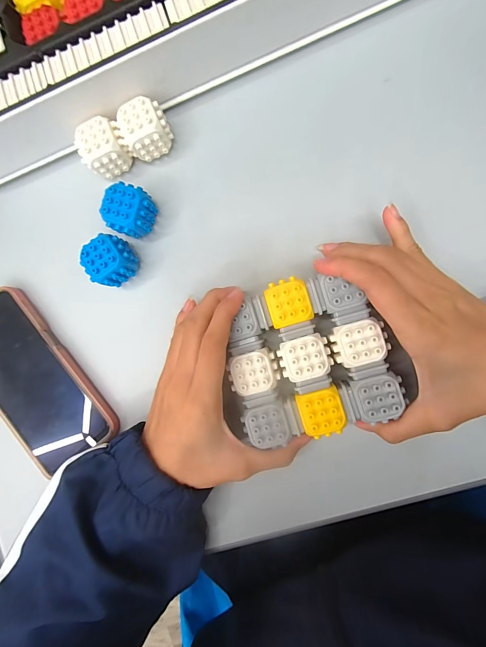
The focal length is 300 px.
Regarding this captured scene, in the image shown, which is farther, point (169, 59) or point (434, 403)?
point (169, 59)

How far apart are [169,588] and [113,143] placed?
348 mm

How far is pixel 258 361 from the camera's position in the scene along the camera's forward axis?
0.712ft

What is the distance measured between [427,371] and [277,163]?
0.644 feet

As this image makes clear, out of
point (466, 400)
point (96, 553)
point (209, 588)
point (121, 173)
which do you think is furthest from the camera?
point (209, 588)

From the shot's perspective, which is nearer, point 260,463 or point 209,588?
point 260,463

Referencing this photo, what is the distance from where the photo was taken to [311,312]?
0.704 feet

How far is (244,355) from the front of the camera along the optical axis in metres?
0.22

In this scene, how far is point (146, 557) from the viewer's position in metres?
0.22

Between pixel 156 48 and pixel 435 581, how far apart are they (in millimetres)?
420

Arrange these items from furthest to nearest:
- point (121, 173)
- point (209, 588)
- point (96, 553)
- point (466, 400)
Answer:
point (209, 588), point (121, 173), point (96, 553), point (466, 400)

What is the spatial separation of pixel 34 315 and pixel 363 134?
0.32 meters

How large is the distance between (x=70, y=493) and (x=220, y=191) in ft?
0.86

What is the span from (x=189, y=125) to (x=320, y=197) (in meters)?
0.13

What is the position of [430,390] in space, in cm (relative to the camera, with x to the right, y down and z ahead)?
(11.9, 4.2, 19.2)

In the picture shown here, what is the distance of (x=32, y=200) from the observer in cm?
29.9

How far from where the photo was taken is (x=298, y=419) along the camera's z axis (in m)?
0.22

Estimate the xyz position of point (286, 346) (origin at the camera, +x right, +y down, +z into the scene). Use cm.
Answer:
(3.2, 1.6, 21.8)

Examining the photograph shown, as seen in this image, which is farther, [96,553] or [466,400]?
[96,553]

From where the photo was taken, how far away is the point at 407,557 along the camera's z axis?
0.23m

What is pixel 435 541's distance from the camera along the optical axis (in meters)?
0.24

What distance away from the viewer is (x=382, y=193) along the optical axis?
23.8cm

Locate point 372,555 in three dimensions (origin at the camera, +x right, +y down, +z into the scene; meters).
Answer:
(0.099, 0.177, 0.230)
